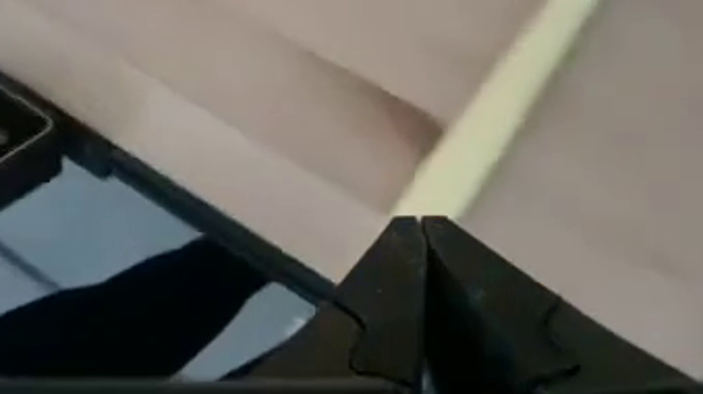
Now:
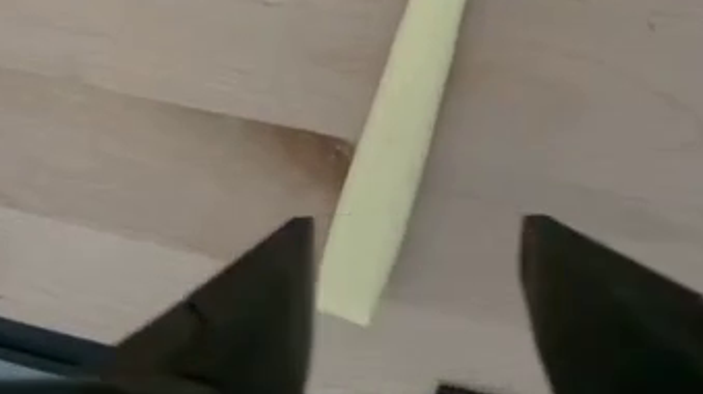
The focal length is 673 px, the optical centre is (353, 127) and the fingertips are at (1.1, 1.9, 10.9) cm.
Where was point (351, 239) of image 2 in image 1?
[429, 200]
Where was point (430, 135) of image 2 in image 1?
[510, 140]
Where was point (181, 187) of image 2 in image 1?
[302, 116]
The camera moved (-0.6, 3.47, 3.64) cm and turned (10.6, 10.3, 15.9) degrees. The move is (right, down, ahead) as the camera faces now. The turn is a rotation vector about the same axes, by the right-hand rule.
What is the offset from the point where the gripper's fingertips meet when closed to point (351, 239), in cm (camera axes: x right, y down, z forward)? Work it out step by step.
Match in image 1: (429, 200)
Lens distortion: small
Without the rotation = (429, 200) rotated by (-10.6, -10.3, -15.9) degrees = (345, 320)
Disparity in y = 320 − 239 = 81 px
Pixels from centre = 320 − 127 = 193 px
Depth = (focal length × move down − pixels from centre × move ahead) / disparity = (673 × 3.47 − 193 × 3.64) / 81 = (2335.31 − 702.52) / 81 = 1632.79 / 81 = 20.2 cm
Right of the camera = (x − centre x) × depth / focal length = (351 − 353) × 20.2 / 673 = -0.1 cm
Down from the camera = (y − centre y) × depth / focal length = (239 − 127) × 20.2 / 673 = 3.4 cm
Offset = (right, down, depth) − fingertips = (-0.1, 3.4, 20.2) − (1.1, 1.9, 10.9) = (-1.2, 1.5, 9.3) cm
Between the fingers? no
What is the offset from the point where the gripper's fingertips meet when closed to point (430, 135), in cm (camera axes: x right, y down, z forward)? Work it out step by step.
Match in image 1: (510, 140)
Lens distortion: small
Without the rotation = (510, 140) rotated by (-10.6, -10.3, -15.9) degrees = (404, 236)
Disparity in y = 236 − 135 = 101 px
Pixels from centre = 236 − 127 = 109 px
Depth = (focal length × move down − pixels from centre × move ahead) / disparity = (673 × 3.47 − 109 × 3.64) / 101 = (2335.31 − 396.76) / 101 = 1938.55 / 101 = 19.2 cm
Right of the camera = (x − centre x) × depth / focal length = (430 − 353) × 19.2 / 673 = 2.2 cm
Down from the camera = (y − centre y) × depth / focal length = (135 − 127) × 19.2 / 673 = 0.2 cm
Offset = (right, down, depth) − fingertips = (2.2, 0.2, 19.2) − (1.1, 1.9, 10.9) = (1.1, -1.7, 8.3) cm
Between the fingers? no
